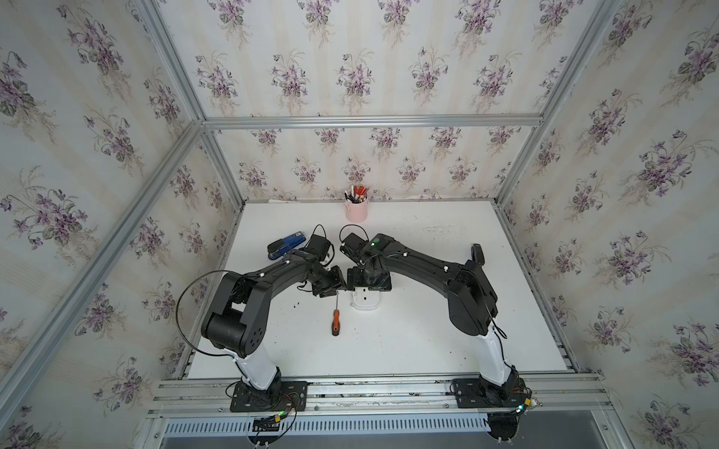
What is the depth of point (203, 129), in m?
0.943
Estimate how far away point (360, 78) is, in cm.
89.0
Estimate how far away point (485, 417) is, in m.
0.723
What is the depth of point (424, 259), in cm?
59.0
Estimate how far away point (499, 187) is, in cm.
122.8
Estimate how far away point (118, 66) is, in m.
0.653
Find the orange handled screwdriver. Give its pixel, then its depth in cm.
(336, 325), 85.3 cm
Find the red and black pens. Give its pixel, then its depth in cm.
(357, 195), 111.1 cm
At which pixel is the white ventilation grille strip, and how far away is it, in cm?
(479, 422), 71.5 cm
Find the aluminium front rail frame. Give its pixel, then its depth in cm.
(562, 396), 76.1 cm
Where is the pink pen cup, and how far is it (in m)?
(357, 213), 1.148 m
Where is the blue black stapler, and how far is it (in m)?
(277, 246), 1.018 m
